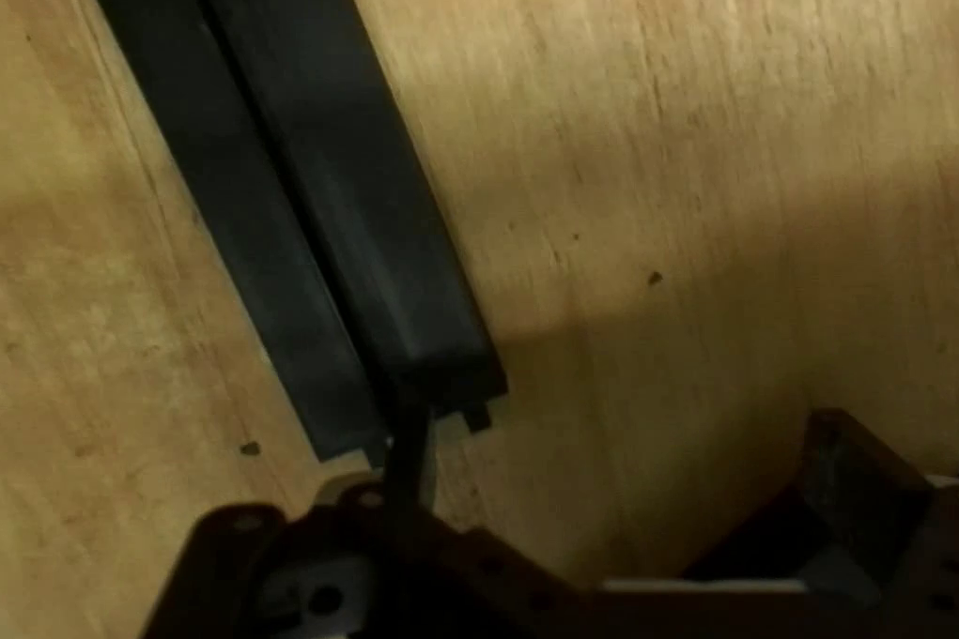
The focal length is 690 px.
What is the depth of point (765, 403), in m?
0.226
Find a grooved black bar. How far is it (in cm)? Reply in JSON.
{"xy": [164, 35], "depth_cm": 18.8}
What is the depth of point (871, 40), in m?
0.201
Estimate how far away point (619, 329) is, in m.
0.220
